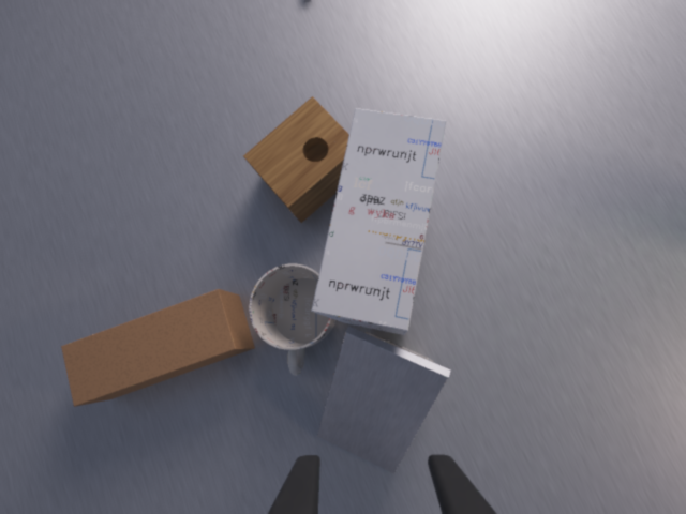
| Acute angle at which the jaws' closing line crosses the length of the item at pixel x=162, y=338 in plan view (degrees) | 19° |
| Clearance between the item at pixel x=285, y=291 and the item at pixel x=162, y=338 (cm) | 2.7 cm |
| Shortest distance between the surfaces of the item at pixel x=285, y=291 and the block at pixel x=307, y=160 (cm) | 6.6 cm |
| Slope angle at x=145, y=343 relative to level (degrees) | 0° |
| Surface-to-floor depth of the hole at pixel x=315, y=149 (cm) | 2.1 cm |
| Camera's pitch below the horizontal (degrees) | 78° |
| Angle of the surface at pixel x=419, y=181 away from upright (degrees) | 90° |
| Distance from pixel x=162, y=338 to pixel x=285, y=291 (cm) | 15.1 cm |
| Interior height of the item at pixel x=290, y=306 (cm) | 7.1 cm |
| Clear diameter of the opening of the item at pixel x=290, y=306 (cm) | 8.9 cm |
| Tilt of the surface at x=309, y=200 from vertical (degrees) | 0° |
